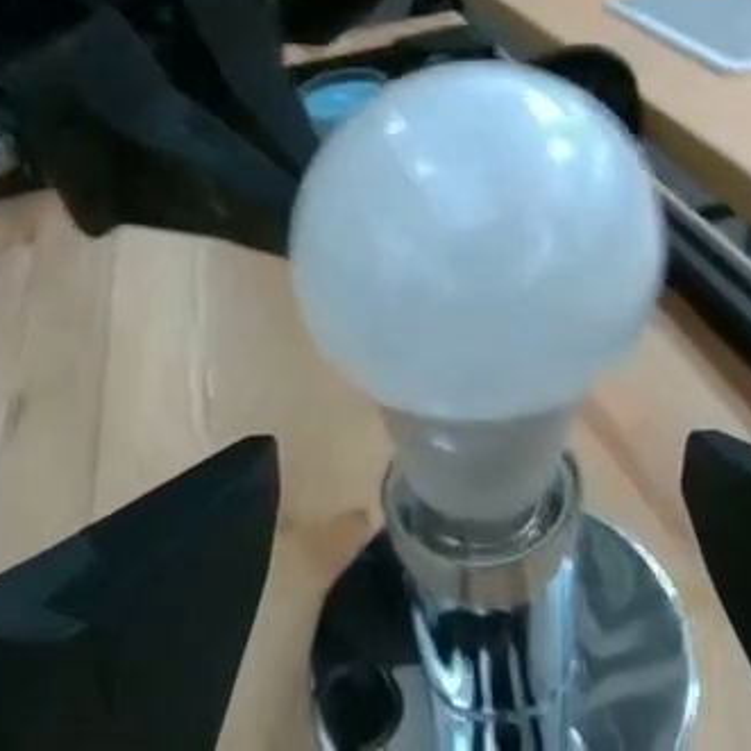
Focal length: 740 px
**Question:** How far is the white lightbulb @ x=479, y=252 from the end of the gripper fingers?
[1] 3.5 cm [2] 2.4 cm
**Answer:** [1] 3.5 cm

